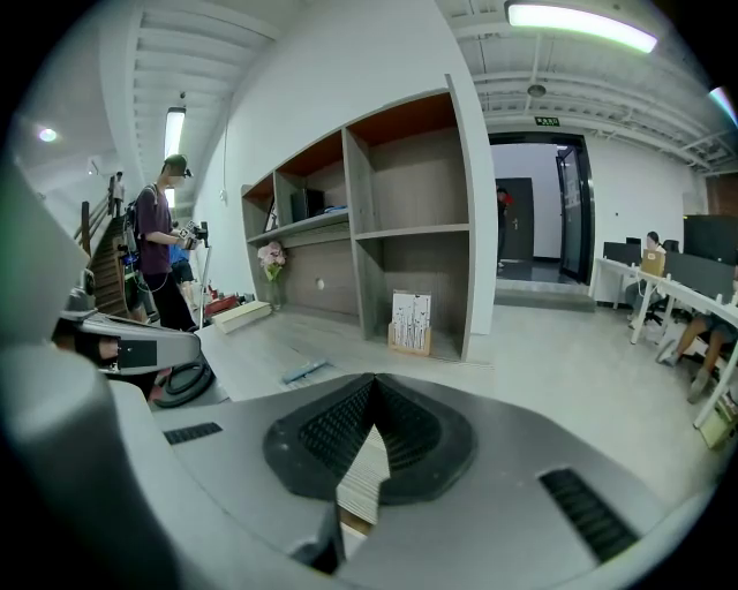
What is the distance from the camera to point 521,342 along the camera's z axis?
357 mm

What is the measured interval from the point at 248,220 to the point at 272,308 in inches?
16.65

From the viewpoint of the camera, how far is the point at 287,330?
547mm

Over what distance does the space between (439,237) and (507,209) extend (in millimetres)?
4374

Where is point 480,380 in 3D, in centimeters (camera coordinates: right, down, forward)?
(19.8, 17.2, 27.8)

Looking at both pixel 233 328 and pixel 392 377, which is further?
pixel 233 328

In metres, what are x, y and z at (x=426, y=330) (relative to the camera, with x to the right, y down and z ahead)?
(0.116, 0.093, 0.382)

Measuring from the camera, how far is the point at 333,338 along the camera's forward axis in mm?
484

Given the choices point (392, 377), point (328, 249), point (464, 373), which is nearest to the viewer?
point (392, 377)

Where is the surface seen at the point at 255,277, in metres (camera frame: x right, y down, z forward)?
(-0.558, -0.058, 0.722)

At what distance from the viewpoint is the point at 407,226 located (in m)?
0.46

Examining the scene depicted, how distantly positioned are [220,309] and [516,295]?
3.47 metres

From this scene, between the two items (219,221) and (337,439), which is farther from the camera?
(219,221)

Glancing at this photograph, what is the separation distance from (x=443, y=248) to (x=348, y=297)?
14.52 inches

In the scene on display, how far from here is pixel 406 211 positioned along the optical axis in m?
0.44

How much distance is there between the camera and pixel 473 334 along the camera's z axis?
0.43 meters

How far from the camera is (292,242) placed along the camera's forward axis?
0.69m

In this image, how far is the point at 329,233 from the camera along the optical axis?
57.4cm

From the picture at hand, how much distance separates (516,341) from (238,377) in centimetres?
68.4

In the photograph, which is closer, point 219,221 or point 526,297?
point 219,221

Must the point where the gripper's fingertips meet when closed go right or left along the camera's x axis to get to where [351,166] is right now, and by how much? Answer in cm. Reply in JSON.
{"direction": "left", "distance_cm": 4.9}

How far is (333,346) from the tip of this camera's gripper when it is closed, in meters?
0.37

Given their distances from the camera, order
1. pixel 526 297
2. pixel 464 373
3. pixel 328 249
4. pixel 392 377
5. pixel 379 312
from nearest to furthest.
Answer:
pixel 392 377, pixel 464 373, pixel 379 312, pixel 328 249, pixel 526 297

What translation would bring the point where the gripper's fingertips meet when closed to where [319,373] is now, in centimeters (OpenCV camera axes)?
(-11.0, 12.7, 23.5)

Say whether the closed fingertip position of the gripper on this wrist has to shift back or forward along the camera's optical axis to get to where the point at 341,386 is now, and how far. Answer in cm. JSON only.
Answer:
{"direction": "back", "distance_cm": 1.9}

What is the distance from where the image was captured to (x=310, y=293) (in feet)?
2.43

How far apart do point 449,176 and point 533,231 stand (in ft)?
14.78
